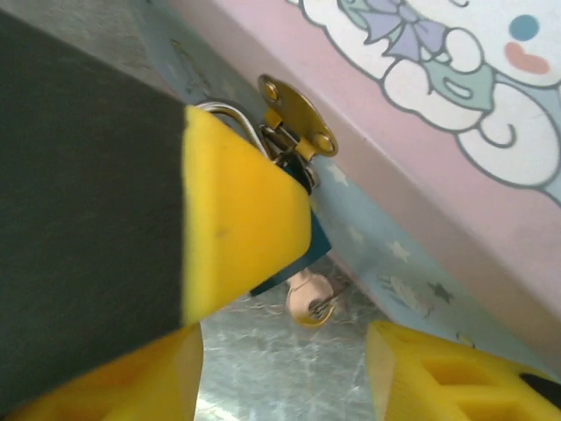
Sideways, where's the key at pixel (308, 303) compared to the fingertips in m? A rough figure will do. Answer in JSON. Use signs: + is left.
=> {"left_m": -0.01}
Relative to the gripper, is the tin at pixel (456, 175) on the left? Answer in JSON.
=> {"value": false}
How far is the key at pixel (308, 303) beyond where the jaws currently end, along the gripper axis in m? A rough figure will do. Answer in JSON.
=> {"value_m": 0.06}
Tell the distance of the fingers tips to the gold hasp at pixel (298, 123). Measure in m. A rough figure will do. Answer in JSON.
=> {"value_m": 0.06}
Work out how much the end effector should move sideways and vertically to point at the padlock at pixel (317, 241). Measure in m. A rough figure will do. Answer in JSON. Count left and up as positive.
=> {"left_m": -0.01, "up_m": 0.03}
